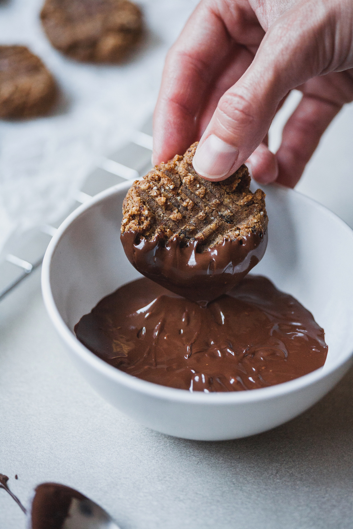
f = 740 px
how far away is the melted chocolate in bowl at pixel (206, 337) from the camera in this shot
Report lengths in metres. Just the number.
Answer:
0.320
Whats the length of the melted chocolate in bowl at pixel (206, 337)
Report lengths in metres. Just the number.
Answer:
0.110
